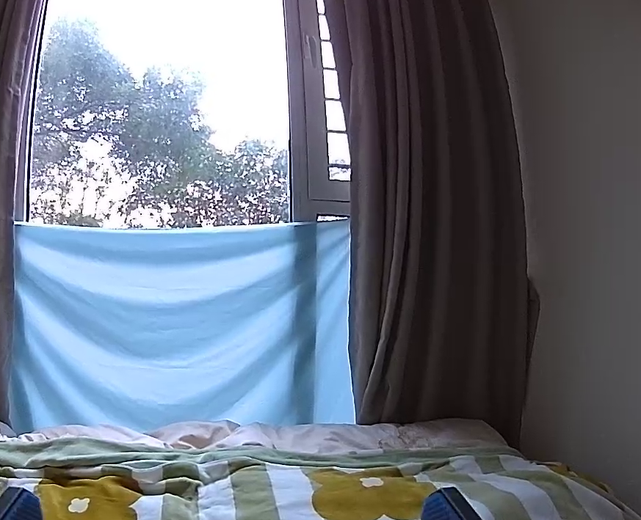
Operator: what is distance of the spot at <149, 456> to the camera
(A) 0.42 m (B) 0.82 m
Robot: (B)
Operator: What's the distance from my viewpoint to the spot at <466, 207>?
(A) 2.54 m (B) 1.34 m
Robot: (B)
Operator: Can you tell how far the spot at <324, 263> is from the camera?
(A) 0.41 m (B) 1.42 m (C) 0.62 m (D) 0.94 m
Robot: (B)
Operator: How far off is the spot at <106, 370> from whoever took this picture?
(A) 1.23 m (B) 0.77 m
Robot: (A)
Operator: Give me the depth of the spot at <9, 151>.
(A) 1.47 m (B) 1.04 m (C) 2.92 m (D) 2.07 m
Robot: (B)
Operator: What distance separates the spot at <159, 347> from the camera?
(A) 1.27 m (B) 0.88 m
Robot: (A)
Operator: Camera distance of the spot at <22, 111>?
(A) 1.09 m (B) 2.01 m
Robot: (A)
